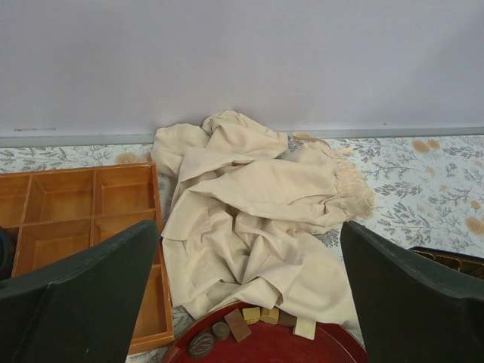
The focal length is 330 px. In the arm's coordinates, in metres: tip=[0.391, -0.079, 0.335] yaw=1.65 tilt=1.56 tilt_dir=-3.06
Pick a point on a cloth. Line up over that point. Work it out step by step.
Cloth: pixel (255, 200)
Spot straight below the gripper: (207, 362)
Gap right in the image ≈ 0.050 m
Gap up in the image ≈ 0.208 m
Image right, in the arm's axes = (cos(yaw), sin(yaw)) = (cos(1.65), sin(1.65)) = (-0.079, 0.997)
Image up, in the arm's axes = (-sin(yaw), cos(yaw)) = (-0.997, -0.079)
Move = gap right * image right + gap up * image up = 0.050 * (-0.079, 0.997) + 0.208 * (-0.997, -0.079) = (-0.211, 0.033) m
New position = tip + move = (0.391, -0.079) + (-0.211, 0.033) = (0.180, -0.046) m
Length of the move = sqrt((-0.211)^2 + 0.033^2) = 0.214 m
Lined up to begin with (within 0.02 m)? 0.214 >= 0.02, so no
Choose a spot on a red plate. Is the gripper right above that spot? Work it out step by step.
Red plate: pixel (271, 345)
Spot straight below the gripper: (207, 362)
Gap right in the image ≈ 0.080 m
Gap up in the image ≈ 0.021 m
Image right, in the arm's axes = (cos(yaw), sin(yaw)) = (cos(1.65), sin(1.65)) = (-0.079, 0.997)
Image up, in the arm's axes = (-sin(yaw), cos(yaw)) = (-0.997, -0.079)
Move = gap right * image right + gap up * image up = 0.080 * (-0.079, 0.997) + 0.021 * (-0.997, -0.079) = (-0.027, 0.078) m
New position = tip + move = (0.391, -0.079) + (-0.027, 0.078) = (0.364, -0.001) m
Length of the move = sqrt((-0.027)^2 + 0.078^2) = 0.083 m
Lined up (within 0.02 m)? 0.083 >= 0.02, so no
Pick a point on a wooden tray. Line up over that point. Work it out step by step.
Wooden tray: pixel (62, 209)
Spot straight below the gripper: (207, 362)
Gap right in the image ≈ -0.233 m
Gap up in the image ≈ 0.193 m
Image right, in the arm's axes = (cos(yaw), sin(yaw)) = (cos(1.65), sin(1.65)) = (-0.079, 0.997)
Image up, in the arm's axes = (-sin(yaw), cos(yaw)) = (-0.997, -0.079)
Move = gap right * image right + gap up * image up = -0.233 * (-0.079, 0.997) + 0.193 * (-0.997, -0.079) = (-0.174, -0.248) m
New position = tip + move = (0.391, -0.079) + (-0.174, -0.248) = (0.217, -0.327) m
Length of the move = sqrt((-0.174)^2 + (-0.248)^2) = 0.303 m
Lined up to begin with (within 0.02 m)? 0.303 >= 0.02, so no
